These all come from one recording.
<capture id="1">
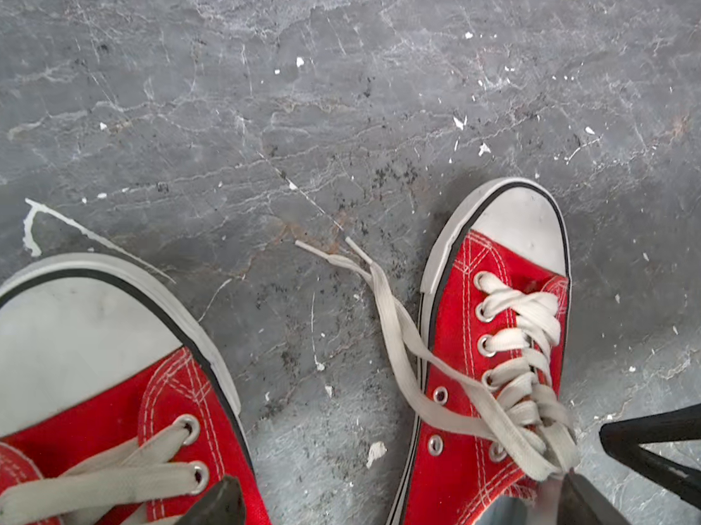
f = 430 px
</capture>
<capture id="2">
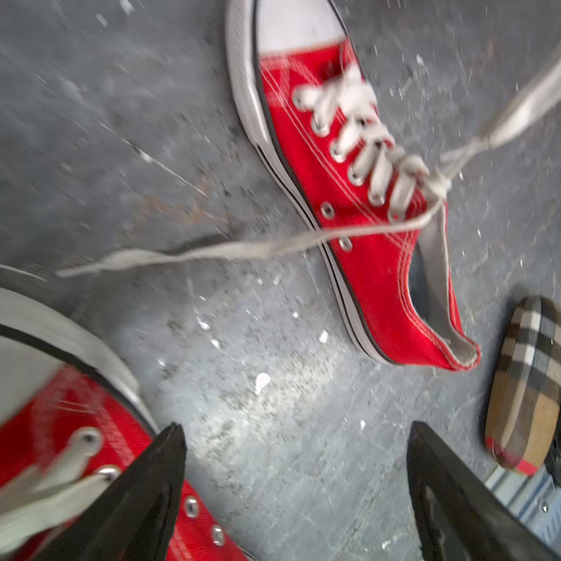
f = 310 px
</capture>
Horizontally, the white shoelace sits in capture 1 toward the right.
